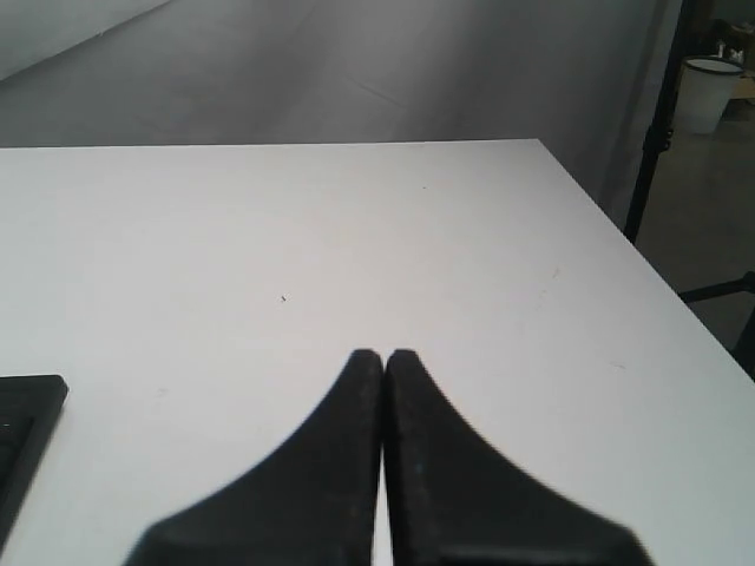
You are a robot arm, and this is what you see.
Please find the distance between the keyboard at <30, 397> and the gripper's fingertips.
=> 260 mm
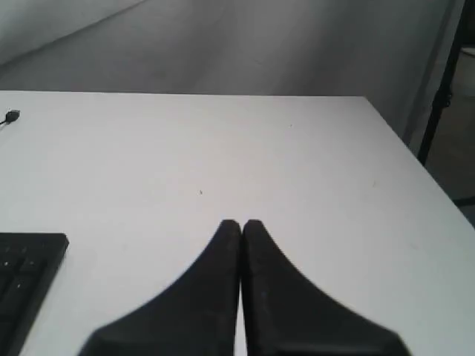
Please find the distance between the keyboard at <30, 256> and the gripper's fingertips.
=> 253 mm
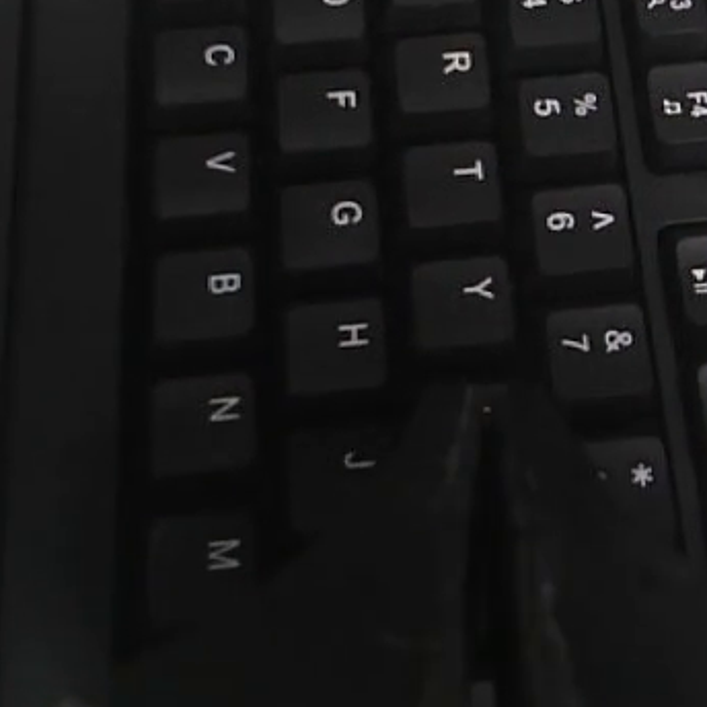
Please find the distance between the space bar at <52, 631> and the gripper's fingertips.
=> 63 mm
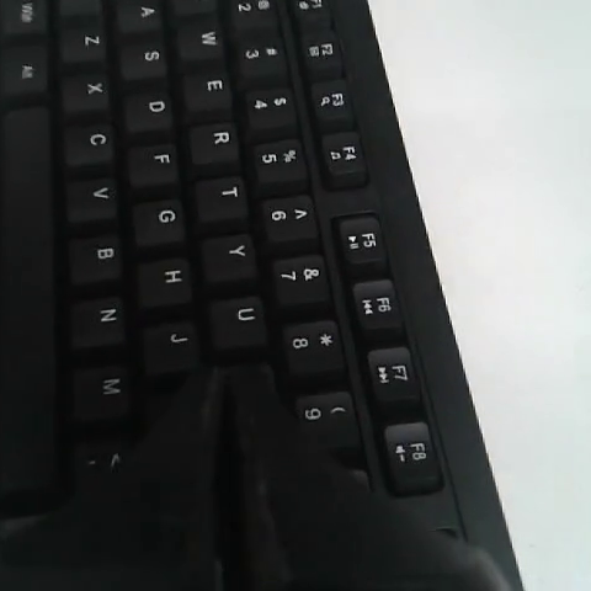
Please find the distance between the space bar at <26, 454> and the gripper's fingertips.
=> 63 mm
